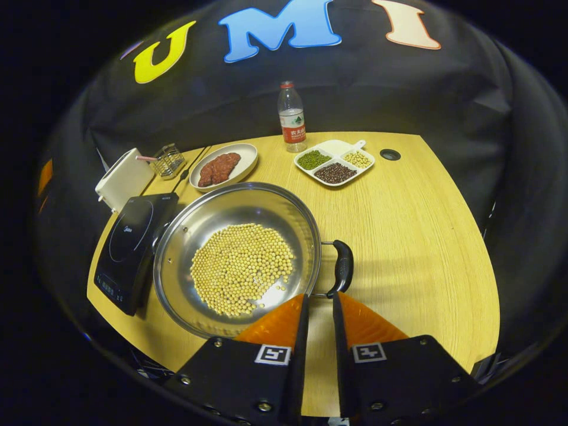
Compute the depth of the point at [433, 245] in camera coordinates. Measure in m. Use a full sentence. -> From the viewpoint of this photo, the point at [433, 245] is 0.231 m away.
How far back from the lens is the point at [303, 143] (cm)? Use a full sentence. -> The distance from the camera to the point at [303, 143] is 48.0 cm.
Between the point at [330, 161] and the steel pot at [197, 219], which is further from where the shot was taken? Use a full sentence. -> Between the steel pot at [197, 219] and the point at [330, 161], the one lying at greater depth is the point at [330, 161].
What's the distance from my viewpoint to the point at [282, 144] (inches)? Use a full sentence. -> From the viewpoint of this photo, the point at [282, 144] is 21.8 in away.
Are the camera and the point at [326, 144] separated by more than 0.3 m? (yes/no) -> Yes.
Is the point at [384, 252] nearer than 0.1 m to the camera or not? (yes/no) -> No.
